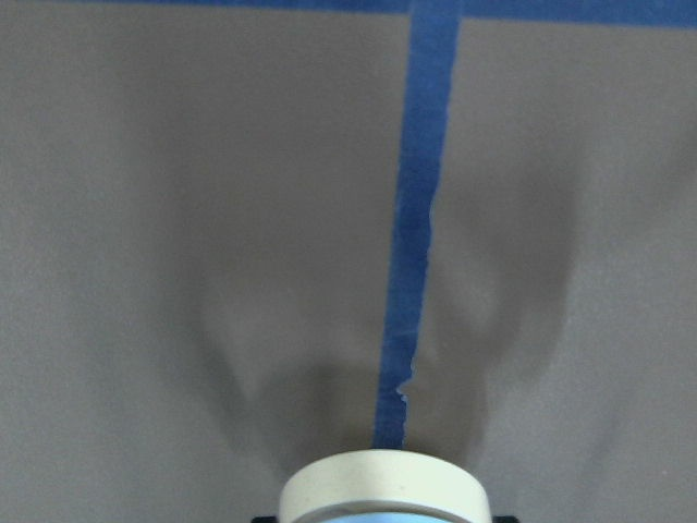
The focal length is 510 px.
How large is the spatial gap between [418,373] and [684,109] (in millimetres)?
95

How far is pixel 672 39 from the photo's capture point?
0.344 feet

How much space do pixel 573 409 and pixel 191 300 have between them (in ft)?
0.392

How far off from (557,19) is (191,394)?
14.5 cm

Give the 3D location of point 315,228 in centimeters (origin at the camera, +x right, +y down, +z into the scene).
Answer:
(-0.9, -0.9, 13.2)

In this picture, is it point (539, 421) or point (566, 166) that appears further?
point (539, 421)

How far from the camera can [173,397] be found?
16.4 centimetres

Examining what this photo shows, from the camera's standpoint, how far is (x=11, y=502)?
0.200 metres

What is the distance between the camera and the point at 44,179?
5.14 inches

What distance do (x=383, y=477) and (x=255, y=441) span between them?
62 mm

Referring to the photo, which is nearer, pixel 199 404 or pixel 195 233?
pixel 195 233

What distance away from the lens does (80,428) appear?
17.5 centimetres

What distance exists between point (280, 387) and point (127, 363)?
0.048 meters

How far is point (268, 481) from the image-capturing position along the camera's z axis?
18.1cm

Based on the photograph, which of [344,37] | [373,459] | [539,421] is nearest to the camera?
[344,37]

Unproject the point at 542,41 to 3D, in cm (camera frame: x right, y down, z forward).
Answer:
(4.1, -4.7, 10.7)

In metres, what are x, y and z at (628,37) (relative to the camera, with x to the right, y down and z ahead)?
(0.059, -0.047, 0.105)

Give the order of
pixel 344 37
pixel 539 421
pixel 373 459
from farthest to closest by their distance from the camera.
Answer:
1. pixel 539 421
2. pixel 373 459
3. pixel 344 37

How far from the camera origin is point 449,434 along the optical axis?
16.3 cm

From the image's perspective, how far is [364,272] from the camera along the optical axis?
137mm

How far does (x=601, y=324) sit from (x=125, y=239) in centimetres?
13.3

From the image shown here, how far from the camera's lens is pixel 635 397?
15.1cm

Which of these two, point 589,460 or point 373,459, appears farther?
point 589,460
